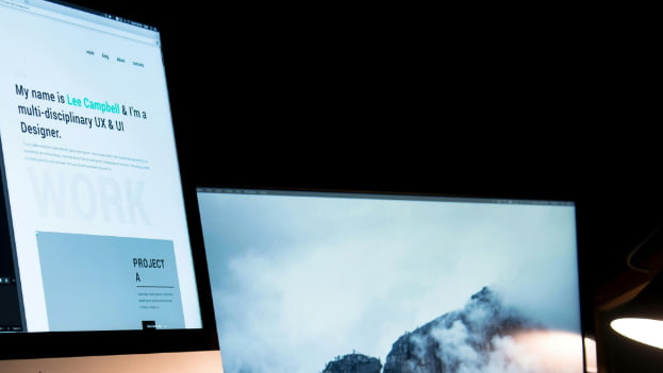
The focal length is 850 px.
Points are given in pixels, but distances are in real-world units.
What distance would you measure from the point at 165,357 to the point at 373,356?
0.42m

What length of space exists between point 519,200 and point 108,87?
2.35ft

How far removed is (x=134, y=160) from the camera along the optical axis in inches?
38.4

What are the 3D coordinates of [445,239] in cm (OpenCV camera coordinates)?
(18, 8, 135)

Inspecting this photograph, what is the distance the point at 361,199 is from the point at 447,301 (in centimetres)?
21

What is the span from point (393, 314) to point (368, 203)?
173 mm

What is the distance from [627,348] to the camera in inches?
65.1

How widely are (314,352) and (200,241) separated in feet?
0.97

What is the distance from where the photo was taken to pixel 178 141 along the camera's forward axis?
105 cm

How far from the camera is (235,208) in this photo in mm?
1228

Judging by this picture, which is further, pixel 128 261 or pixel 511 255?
pixel 511 255

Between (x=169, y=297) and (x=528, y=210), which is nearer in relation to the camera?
(x=169, y=297)

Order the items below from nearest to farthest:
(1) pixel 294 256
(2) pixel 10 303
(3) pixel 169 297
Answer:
(2) pixel 10 303
(3) pixel 169 297
(1) pixel 294 256

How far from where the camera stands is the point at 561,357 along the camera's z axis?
4.56 feet

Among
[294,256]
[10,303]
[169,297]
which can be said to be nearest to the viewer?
[10,303]

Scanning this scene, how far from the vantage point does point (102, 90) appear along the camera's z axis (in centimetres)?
97

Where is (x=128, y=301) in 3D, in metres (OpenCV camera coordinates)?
(-0.23, 0.13, 0.92)

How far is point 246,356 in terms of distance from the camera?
1.20 m

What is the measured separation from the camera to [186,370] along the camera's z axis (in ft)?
3.12

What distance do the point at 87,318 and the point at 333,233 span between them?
19.2 inches

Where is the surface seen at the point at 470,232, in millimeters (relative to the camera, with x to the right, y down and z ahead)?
(219, 74, 1368)

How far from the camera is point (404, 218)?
133 centimetres
